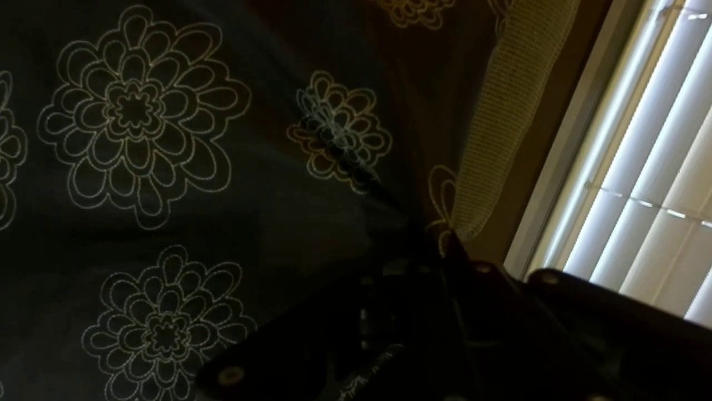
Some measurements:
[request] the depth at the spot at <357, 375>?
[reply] About 11 cm.
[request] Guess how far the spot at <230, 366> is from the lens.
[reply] About 9 cm.
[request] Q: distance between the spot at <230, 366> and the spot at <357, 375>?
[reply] About 4 cm.
